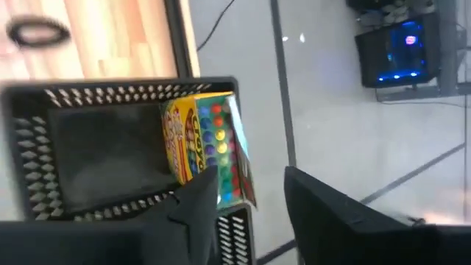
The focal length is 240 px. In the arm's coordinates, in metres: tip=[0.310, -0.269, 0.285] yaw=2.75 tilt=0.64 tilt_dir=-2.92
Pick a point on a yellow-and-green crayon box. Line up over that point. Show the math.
Yellow-and-green crayon box: pixel (206, 143)
Spot straight below the gripper: (190, 158)
Gap right in the picture ≈ -0.005 m (as if seen from straight overhead; perspective puts the point's pixel right of the landing spot)
Gap up in the picture ≈ 0.012 m
Picture right, in the arm's axes = (cos(yaw), sin(yaw)) = (cos(2.75), sin(2.75)) = (-0.924, 0.382)
Picture up, in the arm's axes = (-sin(yaw), cos(yaw)) = (-0.382, -0.924)
Move = gap right × picture right + gap up × picture up = -0.005 × (-0.924, 0.382) + 0.012 × (-0.382, -0.924) = (0.000, -0.013) m
Goal = tip + move = (0.310, -0.269) + (0.000, -0.013) = (0.310, -0.282) m
Distance to move = √(0.000² + (-0.013)²) = 0.013 m
Lined up before moving (within 0.02 m)? 0.013 < 0.02, so yes
